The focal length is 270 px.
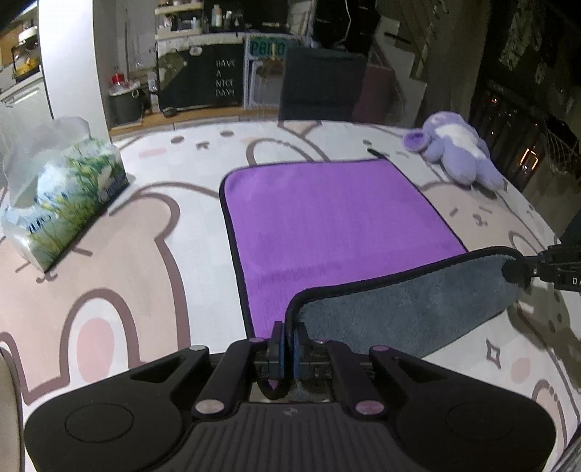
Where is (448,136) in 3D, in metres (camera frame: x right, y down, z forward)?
(0.329, -0.267, 0.444)

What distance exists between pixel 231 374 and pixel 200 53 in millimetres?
2030

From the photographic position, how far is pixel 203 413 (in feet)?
0.19

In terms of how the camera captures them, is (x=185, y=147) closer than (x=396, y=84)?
Yes

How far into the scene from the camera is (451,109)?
7.311 feet

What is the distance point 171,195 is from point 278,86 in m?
1.78

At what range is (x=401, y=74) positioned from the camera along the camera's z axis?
170.7 centimetres

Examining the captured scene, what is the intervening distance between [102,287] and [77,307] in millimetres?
35

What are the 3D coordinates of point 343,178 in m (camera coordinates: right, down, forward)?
(0.077, -0.124, 0.368)

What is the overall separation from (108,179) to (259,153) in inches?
8.89

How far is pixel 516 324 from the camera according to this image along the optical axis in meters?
0.25

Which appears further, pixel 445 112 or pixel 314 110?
pixel 314 110

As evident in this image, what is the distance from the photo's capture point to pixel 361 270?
0.27 m

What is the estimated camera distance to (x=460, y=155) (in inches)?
15.74

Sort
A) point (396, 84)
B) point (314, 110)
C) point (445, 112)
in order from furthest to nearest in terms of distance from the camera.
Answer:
point (396, 84) > point (314, 110) > point (445, 112)

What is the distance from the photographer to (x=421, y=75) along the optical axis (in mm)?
1732

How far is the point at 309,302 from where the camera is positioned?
165mm

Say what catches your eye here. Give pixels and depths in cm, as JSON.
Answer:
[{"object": "table", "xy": [119, 261], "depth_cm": 24.4}, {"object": "grey underside", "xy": [399, 312], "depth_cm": 18.8}, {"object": "towel", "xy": [326, 224], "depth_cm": 30.1}, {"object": "tissue pack", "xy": [61, 203], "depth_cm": 21.2}]
